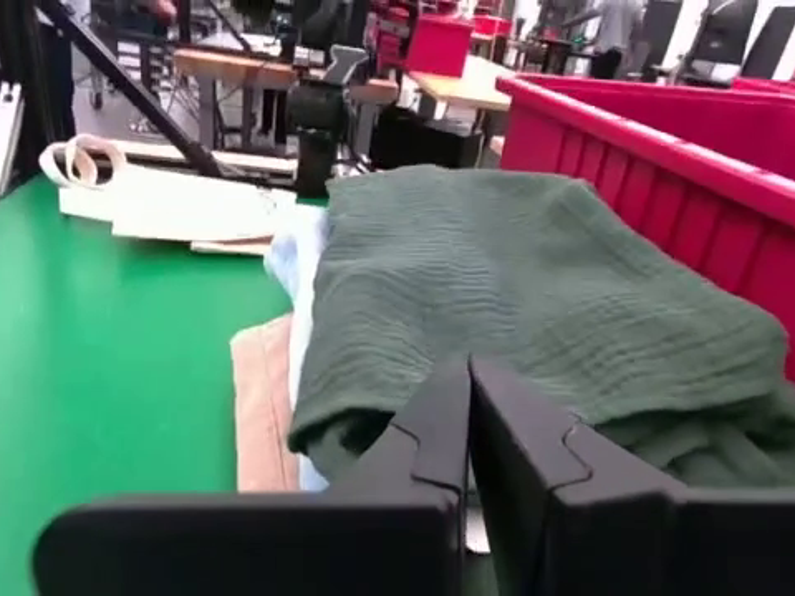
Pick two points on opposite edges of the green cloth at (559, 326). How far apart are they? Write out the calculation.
Physical size ≈ 18.3 cm
Endpoints: (314, 321), (784, 331)
Size in pixels = √((784 − 314)² + (331 − 321)²) = 470 px
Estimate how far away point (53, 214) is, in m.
0.59
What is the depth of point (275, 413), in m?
0.31
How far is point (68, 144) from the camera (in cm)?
65.2
